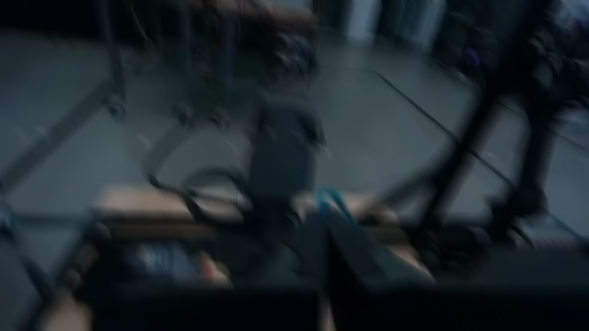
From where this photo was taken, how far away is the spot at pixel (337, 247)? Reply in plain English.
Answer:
The distance from the camera to the spot at pixel (337, 247) is 0.08m.
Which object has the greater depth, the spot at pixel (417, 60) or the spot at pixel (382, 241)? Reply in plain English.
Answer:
As for the spot at pixel (417, 60) and the spot at pixel (382, 241), the farther away is the spot at pixel (417, 60).
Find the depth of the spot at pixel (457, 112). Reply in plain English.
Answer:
From the lens, the spot at pixel (457, 112) is about 4.16m away.
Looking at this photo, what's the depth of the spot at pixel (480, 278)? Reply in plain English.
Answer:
The spot at pixel (480, 278) sits 0.76m from the camera.
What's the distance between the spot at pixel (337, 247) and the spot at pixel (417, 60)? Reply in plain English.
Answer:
The distance of the spot at pixel (337, 247) from the spot at pixel (417, 60) is about 7.29m.
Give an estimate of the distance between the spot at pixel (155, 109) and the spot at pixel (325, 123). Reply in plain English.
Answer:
The straight-line distance between the spot at pixel (155, 109) and the spot at pixel (325, 123) is 1.68m.
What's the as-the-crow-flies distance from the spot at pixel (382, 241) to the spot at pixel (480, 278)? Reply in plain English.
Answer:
Measured point to point, the spot at pixel (382, 241) and the spot at pixel (480, 278) are 0.30m apart.
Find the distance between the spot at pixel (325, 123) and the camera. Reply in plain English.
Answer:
The camera sees the spot at pixel (325, 123) at a depth of 3.17m.
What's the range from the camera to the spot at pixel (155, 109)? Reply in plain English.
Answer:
From where the picture was taken, the spot at pixel (155, 109) is about 2.78m away.
